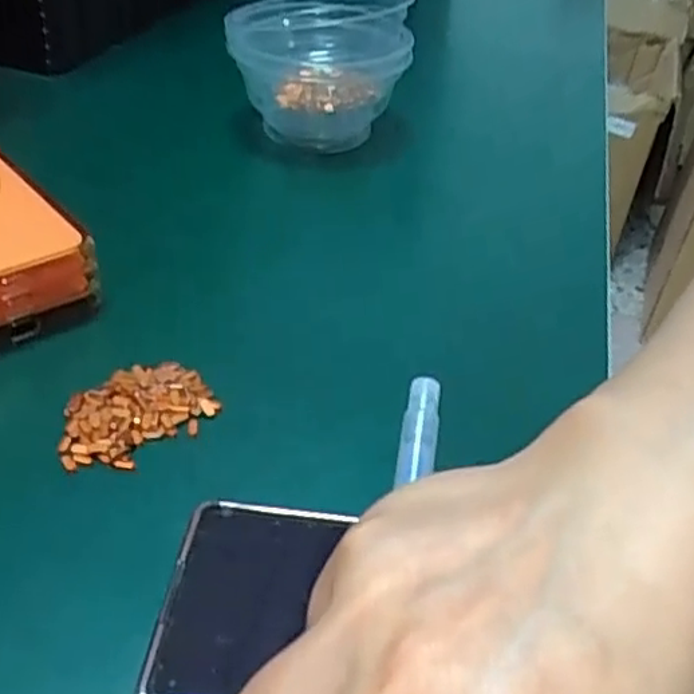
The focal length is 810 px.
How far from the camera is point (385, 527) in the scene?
0.181m

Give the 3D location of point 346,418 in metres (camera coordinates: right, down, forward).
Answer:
(-0.001, 0.067, 0.750)

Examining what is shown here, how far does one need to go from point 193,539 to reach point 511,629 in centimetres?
13.0

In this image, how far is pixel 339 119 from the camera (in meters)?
0.497

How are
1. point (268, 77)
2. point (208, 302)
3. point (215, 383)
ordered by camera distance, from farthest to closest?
1. point (215, 383)
2. point (208, 302)
3. point (268, 77)

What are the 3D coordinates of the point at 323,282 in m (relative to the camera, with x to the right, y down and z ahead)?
(-0.018, -0.051, 0.637)

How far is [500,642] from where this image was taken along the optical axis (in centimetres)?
15.3

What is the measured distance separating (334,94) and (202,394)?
0.244m

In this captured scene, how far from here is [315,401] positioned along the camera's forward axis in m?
0.726

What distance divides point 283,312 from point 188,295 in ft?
0.257

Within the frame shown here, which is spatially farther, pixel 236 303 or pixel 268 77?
pixel 236 303

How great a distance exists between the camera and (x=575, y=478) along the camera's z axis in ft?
0.604

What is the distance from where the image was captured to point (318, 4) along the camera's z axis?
0.533 metres

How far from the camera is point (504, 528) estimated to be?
0.582ft

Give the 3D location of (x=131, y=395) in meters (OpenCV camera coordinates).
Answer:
(-0.084, 0.019, 0.316)

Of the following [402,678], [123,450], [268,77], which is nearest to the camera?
[402,678]

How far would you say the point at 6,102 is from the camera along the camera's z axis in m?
0.545

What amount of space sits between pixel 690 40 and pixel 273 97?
6.254 feet

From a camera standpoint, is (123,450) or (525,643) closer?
(525,643)

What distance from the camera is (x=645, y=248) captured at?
201.6cm

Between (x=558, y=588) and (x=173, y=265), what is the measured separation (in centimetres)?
49.6

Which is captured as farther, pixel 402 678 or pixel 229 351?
pixel 229 351
